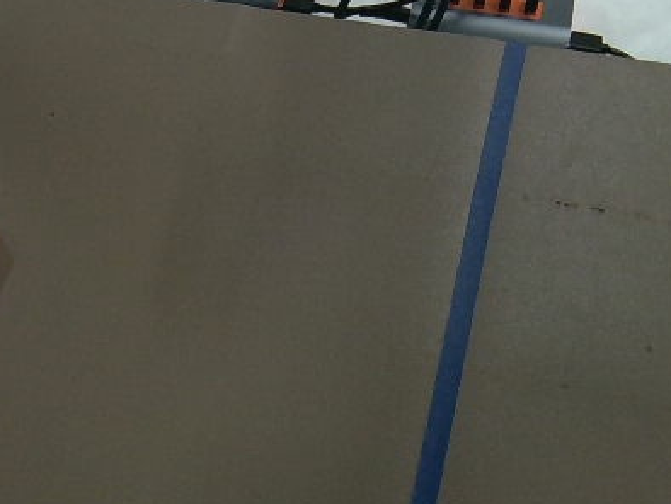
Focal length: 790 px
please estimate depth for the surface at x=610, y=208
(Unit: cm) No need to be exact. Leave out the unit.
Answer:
35
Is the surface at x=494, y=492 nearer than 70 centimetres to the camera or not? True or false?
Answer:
true
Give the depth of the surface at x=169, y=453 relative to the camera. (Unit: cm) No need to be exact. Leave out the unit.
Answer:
33
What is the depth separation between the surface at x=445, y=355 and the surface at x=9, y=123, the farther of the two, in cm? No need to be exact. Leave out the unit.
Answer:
5
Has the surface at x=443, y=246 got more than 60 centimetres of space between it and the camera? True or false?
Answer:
false
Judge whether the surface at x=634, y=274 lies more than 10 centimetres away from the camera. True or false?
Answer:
true
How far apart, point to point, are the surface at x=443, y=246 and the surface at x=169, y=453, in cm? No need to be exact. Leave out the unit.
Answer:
15
